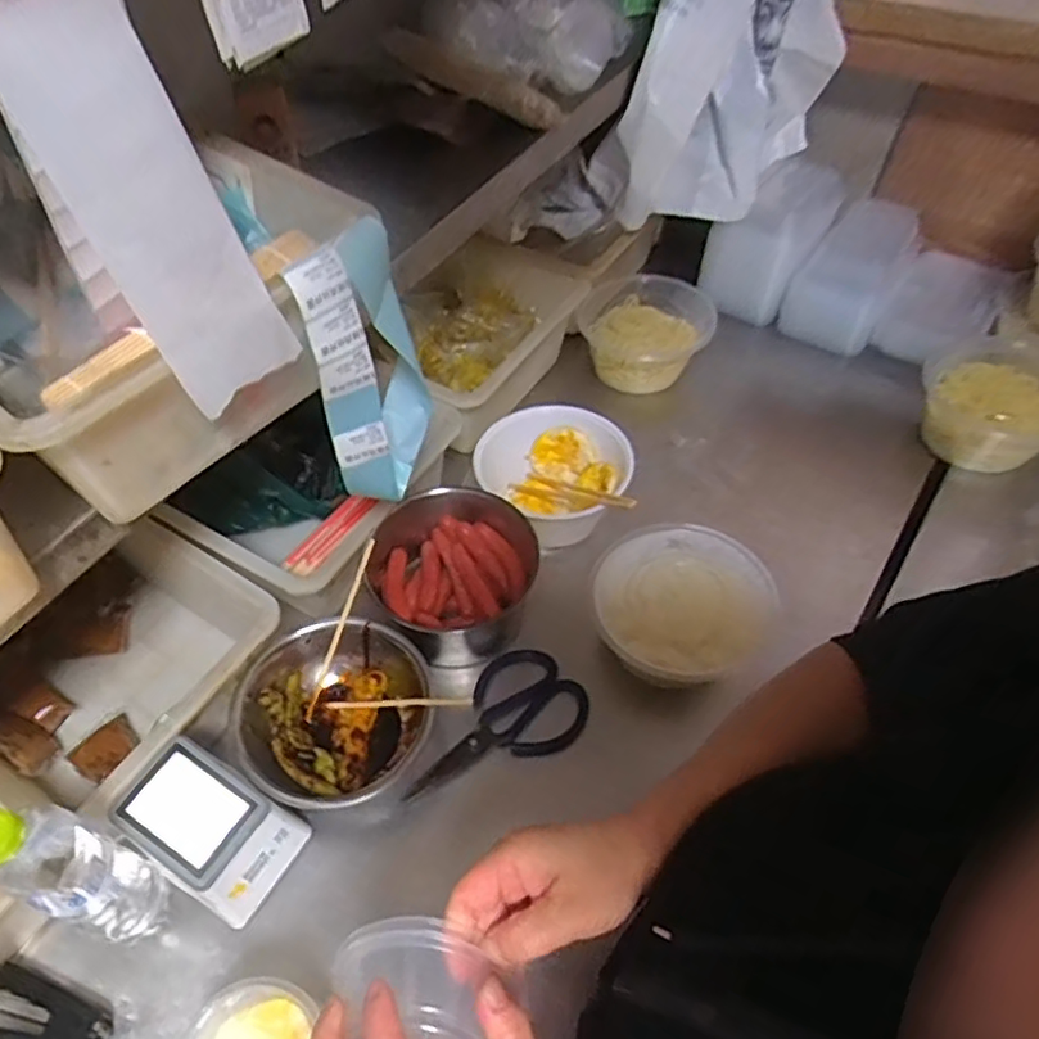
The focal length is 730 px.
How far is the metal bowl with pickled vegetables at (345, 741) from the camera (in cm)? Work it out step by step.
Opposite edges: (230, 713), (437, 713)
Physical size ≈ 19.3 cm
Apparent size = 437 − 230 = 207 px
Distance = focal length × physical size ÷ apparent size = 730 × 19.3 ÷ 207 = 68.1 cm
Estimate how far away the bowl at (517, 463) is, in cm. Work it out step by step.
Opposite edges: (491, 425), (594, 529)
Physical size ≈ 16.2 cm
Apparent size = √((594 − 491)² + (529 − 425)²) = 146 px
Distance = focal length × physical size ÷ apparent size = 730 × 16.2 ÷ 146 = 81.0 cm
